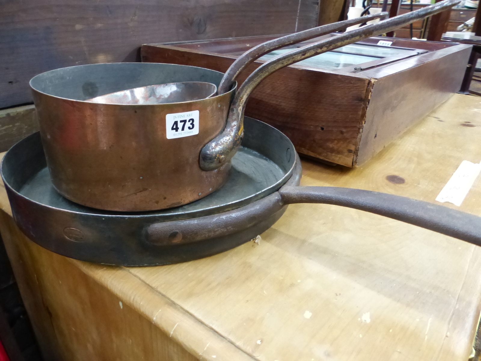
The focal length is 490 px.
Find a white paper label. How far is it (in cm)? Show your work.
Pixel: (182, 124)
Endpoints: (165, 129), (198, 119)
Size in the image = √((198 - 165)² + (129 - 119)²) = 34 px
Physical size ≈ 3.3 cm
Depth = focal length × physical size / size in the image = 490 × 3.3 / 34 = 47.6 cm
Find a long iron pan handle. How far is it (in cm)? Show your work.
Pixel: (287, 42)
Endpoints: (219, 84), (387, 12)
Size in the image = √((387 - 219)² + (84 - 12)²) = 183 px
Physical size ≈ 20.9 cm
Depth = focal length × physical size / size in the image = 490 × 20.9 / 183 = 56.0 cm
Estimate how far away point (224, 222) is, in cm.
48.4
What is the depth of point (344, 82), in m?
0.631
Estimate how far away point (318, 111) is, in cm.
67.3
